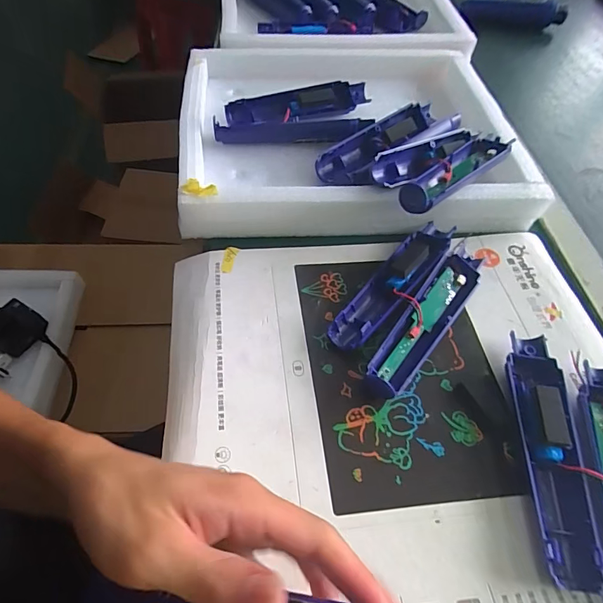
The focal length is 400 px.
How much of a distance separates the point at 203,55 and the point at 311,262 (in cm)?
33.1

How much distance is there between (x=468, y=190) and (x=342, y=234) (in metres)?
0.12

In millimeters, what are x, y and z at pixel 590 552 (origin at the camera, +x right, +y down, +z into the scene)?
(172, 151, 240)

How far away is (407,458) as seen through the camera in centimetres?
28.0

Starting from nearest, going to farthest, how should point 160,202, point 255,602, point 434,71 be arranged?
point 255,602 < point 434,71 < point 160,202

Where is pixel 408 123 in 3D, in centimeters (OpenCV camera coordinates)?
(11.7, -19.6, 45.8)

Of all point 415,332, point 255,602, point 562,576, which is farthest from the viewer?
point 415,332

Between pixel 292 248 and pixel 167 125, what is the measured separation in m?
1.15

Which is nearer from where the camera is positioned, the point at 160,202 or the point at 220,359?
the point at 220,359

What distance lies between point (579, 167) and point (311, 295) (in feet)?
1.34

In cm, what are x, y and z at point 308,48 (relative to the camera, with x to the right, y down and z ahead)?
(0.7, -33.1, 54.0)

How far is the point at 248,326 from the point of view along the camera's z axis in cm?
33.0

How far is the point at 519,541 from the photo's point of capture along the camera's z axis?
255 mm

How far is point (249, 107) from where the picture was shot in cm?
46.3

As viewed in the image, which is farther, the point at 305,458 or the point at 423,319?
the point at 423,319

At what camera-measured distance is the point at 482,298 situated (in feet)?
1.21

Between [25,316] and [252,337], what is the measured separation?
0.49m

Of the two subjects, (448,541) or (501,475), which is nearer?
(448,541)

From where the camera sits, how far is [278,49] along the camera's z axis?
0.53 meters

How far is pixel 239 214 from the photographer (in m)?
0.36

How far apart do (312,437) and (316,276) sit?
0.496 ft

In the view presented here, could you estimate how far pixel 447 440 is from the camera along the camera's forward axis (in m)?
0.29

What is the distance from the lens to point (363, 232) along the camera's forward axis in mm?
404
